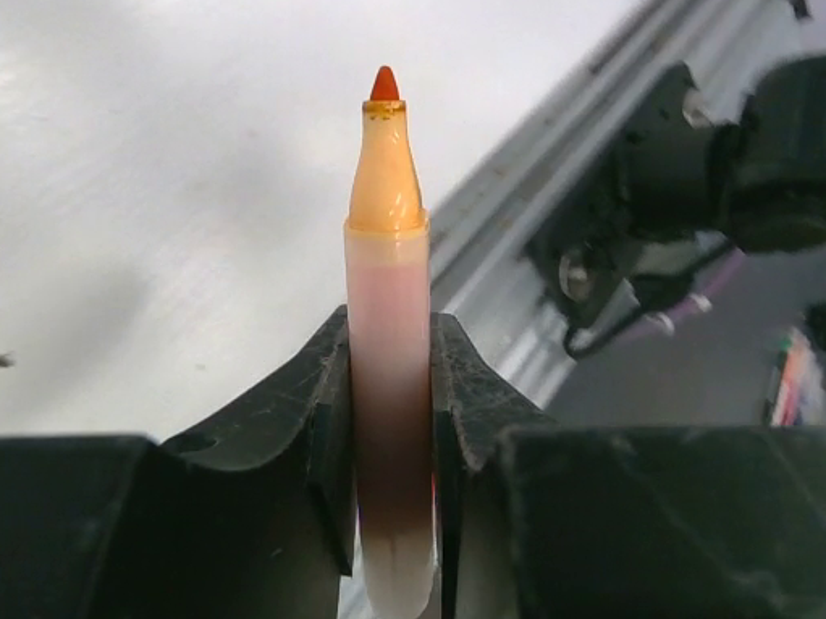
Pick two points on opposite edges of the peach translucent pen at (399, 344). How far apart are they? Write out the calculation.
Actual size ≈ 1.4 cm
Edge pixels: (349, 346), (428, 344)
Size in the image = √((428 - 349)² + (346 - 344)²) = 79 px
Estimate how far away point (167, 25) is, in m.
0.221
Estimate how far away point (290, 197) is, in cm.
25.2
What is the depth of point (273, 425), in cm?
8.1
